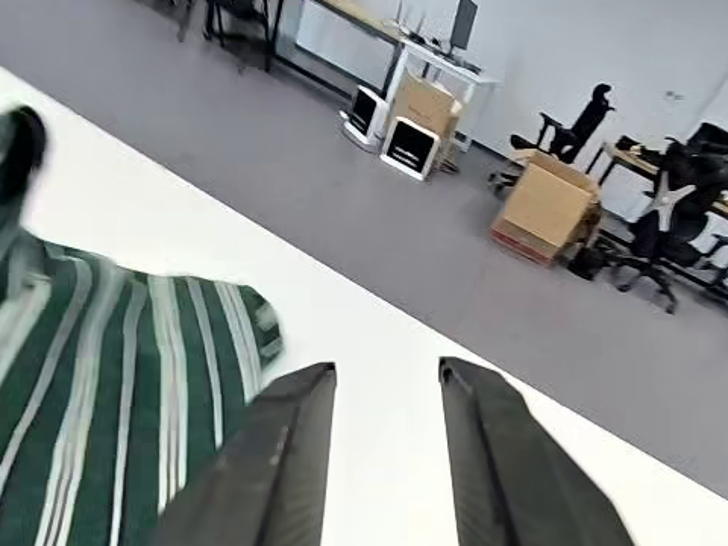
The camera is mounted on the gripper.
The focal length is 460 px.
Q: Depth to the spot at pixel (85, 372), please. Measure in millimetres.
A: I'd estimate 245 millimetres.
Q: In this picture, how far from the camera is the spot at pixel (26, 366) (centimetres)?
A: It's about 23.4 centimetres away.
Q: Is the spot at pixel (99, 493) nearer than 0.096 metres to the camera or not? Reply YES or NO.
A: NO
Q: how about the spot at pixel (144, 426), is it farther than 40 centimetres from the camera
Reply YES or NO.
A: NO
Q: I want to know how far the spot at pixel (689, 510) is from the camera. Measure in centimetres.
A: 32.1 centimetres or so.
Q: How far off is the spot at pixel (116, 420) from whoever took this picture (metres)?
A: The spot at pixel (116, 420) sits about 0.231 metres away.
